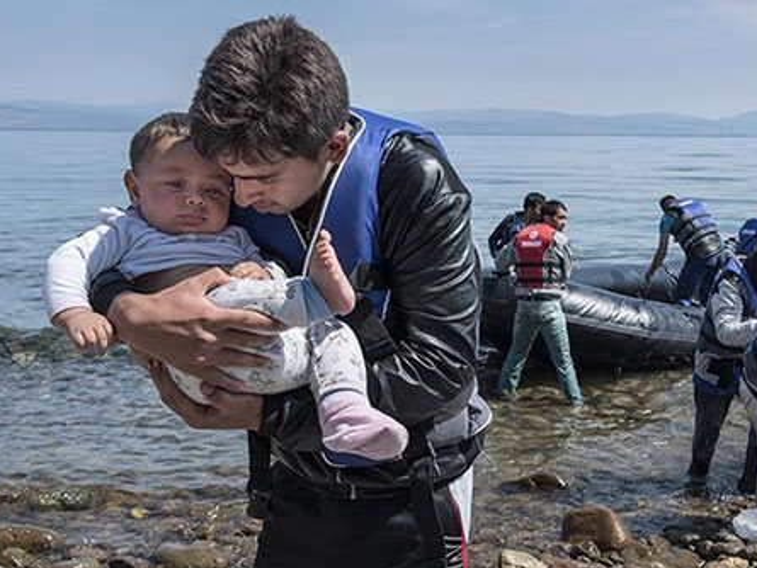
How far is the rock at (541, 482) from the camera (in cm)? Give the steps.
Endpoints: (514, 481), (568, 486)
True size ≈ 38.1 cm
Size in the image = √((568 − 514)² + (486 − 481)²) = 54 px
Focal length ≈ 1010 px
Distance from the camera = focal length × true size ÷ size in the image = 1010 × 38.1 ÷ 54 = 712.6 cm
